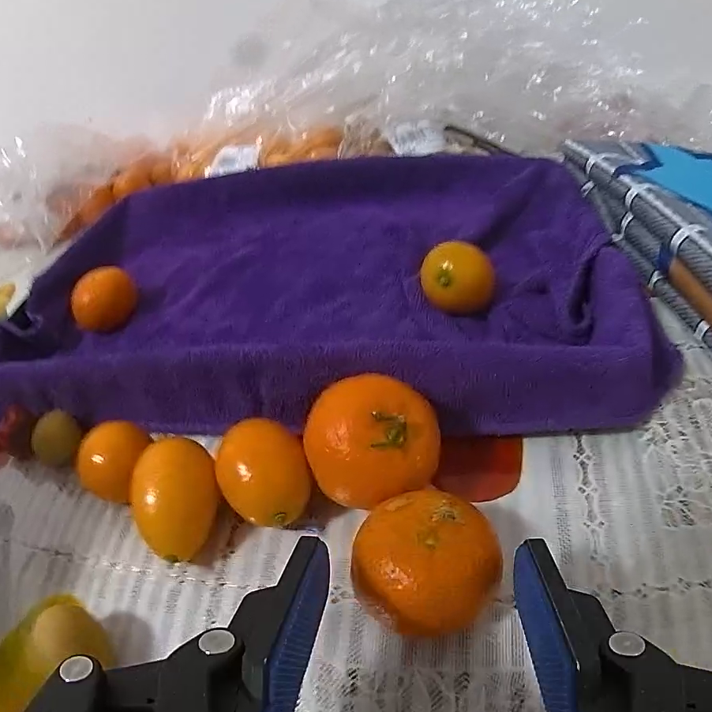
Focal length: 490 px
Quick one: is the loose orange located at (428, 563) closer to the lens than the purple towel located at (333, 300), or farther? Closer.
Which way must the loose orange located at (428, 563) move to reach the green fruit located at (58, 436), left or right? Left.
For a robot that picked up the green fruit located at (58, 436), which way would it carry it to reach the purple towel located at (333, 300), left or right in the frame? Right.
